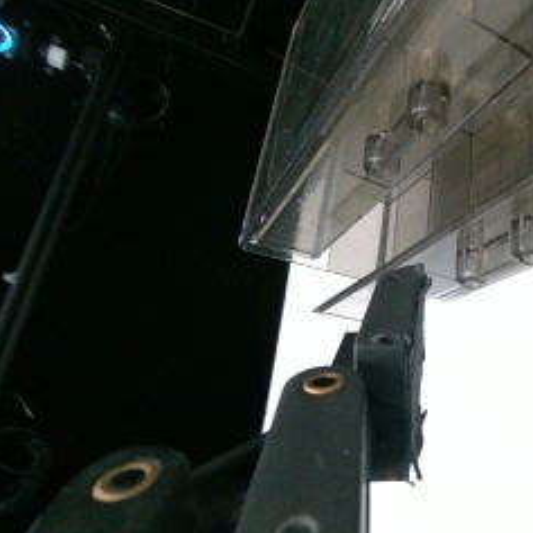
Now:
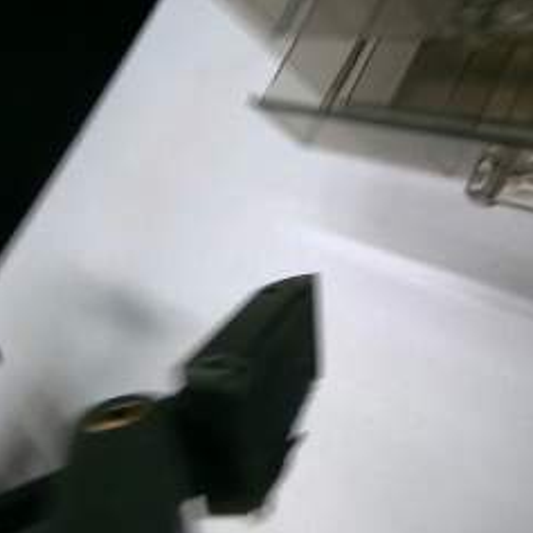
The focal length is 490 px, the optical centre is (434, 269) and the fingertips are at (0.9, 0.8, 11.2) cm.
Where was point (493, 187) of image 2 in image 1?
[478, 268]
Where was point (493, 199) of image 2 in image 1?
[480, 277]
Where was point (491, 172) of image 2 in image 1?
[469, 256]
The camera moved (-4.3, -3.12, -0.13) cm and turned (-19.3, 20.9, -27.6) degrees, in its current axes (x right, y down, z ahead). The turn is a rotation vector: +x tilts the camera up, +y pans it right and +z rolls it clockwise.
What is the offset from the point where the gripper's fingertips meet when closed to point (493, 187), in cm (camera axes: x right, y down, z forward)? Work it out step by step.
Same point in image 1: (478, 268)
Lens distortion: small
Corrected for the turn = (478, 268) rotated by (19.3, -20.9, 27.6) degrees = (336, 76)
Disparity in x = 336 − 493 = -157 px
Pixels from centre = 336 − 434 = -98 px
Depth = (focal length × move right − pixels from centre × move ahead) / disparity = (490 × (-4.3) − (-98) × (-0.13)) / (-157) = (-2107 − 12.74) / (-157) = -2119.74 / (-157) = 13.5 cm
Right of the camera = (x − centre x) × depth / focal length = (493 − 434) × 13.5 / 490 = 1.6 cm
Down from the camera = (y − centre y) × depth / focal length = (187 − 269) × 13.5 / 490 = -2.3 cm
Offset = (right, down, depth) − fingertips = (1.6, -2.3, 13.5) − (0.9, 0.8, 11.2) = (0.7, -3.1, 2.3) cm
Would closing now pinch that exact spot? no
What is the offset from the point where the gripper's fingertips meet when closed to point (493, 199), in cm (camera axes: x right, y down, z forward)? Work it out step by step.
Same point in image 1: (480, 277)
Lens distortion: small
Corrected for the turn = (480, 277) rotated by (19.3, -20.9, 27.6) degrees = (334, 86)
Disparity in x = 334 − 493 = -159 px
Pixels from centre = 334 − 434 = -100 px
Depth = (focal length × move right − pixels from centre × move ahead) / disparity = (490 × (-4.3) − (-100) × (-0.13)) / (-159) = (-2107 − 13) / (-159) = -2120 / (-159) = 13.3 cm
Right of the camera = (x − centre x) × depth / focal length = (493 − 434) × 13.3 / 490 = 1.6 cm
Down from the camera = (y − centre y) × depth / focal length = (199 − 269) × 13.3 / 490 = -1.9 cm
Offset = (right, down, depth) − fingertips = (1.6, -1.9, 13.3) − (0.9, 0.8, 11.2) = (0.7, -2.7, 2.1) cm
Would closing now pinch that exact spot? no
